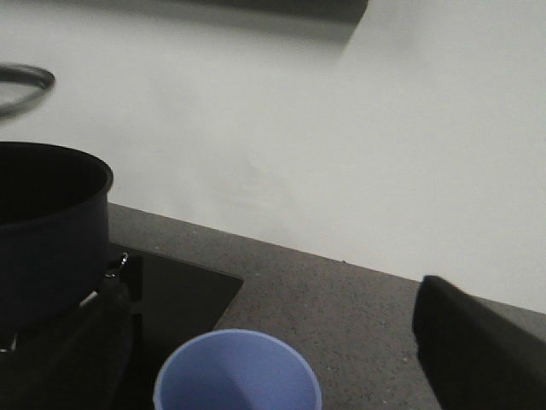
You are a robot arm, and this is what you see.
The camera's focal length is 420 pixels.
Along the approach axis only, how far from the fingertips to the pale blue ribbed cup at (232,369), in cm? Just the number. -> 11
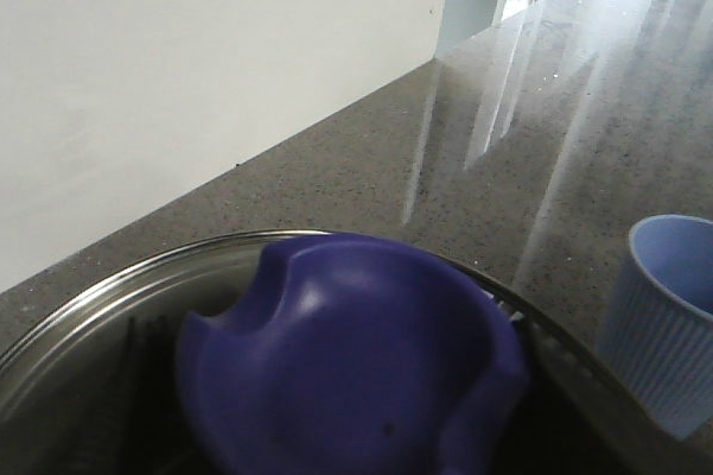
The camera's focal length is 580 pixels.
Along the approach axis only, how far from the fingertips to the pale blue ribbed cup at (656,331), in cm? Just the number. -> 14
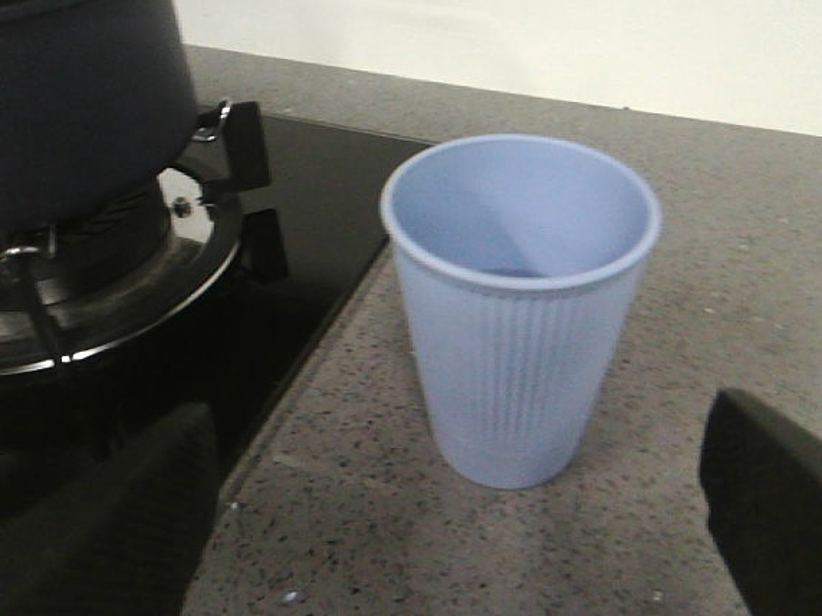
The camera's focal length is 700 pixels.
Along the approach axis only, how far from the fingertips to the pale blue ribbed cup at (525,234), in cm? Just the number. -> 14
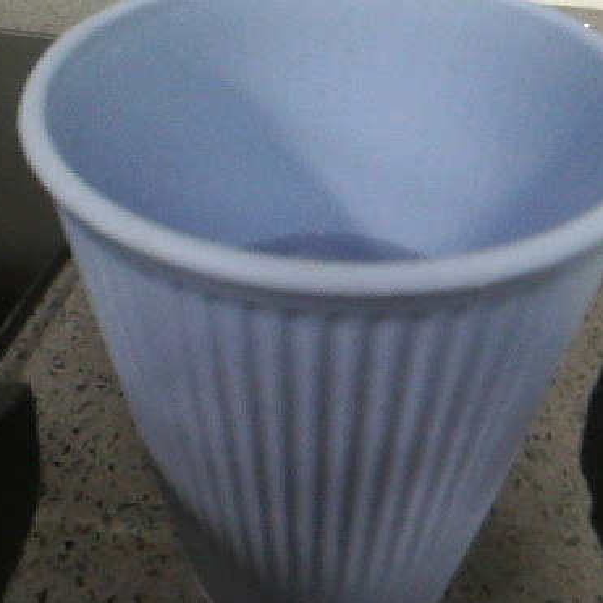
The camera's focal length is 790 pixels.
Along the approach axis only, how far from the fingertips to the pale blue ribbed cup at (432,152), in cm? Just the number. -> 5
